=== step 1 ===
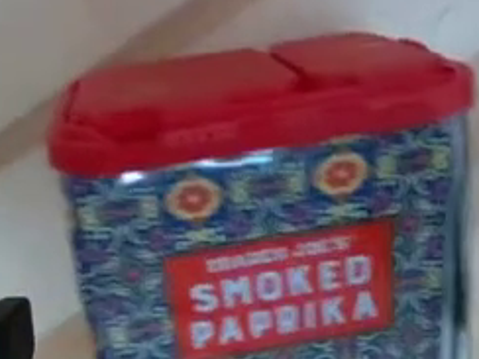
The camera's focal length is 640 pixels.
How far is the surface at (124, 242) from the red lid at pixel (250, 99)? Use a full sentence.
The segment joining the surface at (124, 242) and the red lid at pixel (250, 99) has a length of 2.8 cm.

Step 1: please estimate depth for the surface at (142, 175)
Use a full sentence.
The range from the camera to the surface at (142, 175) is 9.1 cm.

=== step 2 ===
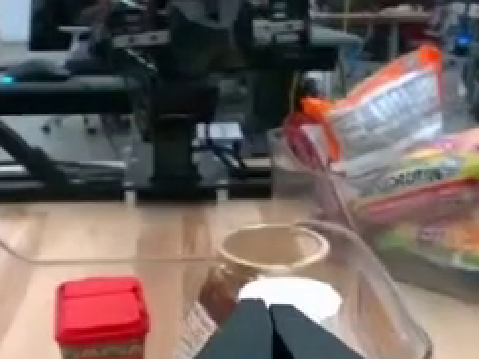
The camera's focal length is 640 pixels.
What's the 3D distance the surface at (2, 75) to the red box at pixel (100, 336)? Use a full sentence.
The estimated distance from the red box at pixel (100, 336) to the surface at (2, 75) is 111.1 cm.

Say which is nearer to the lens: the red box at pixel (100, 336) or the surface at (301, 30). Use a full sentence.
Measured from the camera, the closer of the red box at pixel (100, 336) and the surface at (301, 30) is the red box at pixel (100, 336).

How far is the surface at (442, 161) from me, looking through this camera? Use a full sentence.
From the lens, the surface at (442, 161) is about 52.4 cm away.

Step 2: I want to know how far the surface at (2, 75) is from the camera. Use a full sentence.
Seen from the camera, the surface at (2, 75) lies at a depth of 129.4 cm.

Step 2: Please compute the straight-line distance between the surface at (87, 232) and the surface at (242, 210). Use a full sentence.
The 3D distance between the surface at (87, 232) and the surface at (242, 210) comes to 17.9 cm.

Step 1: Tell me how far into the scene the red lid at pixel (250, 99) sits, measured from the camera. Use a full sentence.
The z-distance from the camera to the red lid at pixel (250, 99) is 9.3 cm.

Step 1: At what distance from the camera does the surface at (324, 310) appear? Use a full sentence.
The distance from the camera to the surface at (324, 310) is 10.3 cm.

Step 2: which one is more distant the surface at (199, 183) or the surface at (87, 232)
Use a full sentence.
Of the pair the surface at (199, 183) and the surface at (87, 232), the one farther out is the surface at (199, 183).

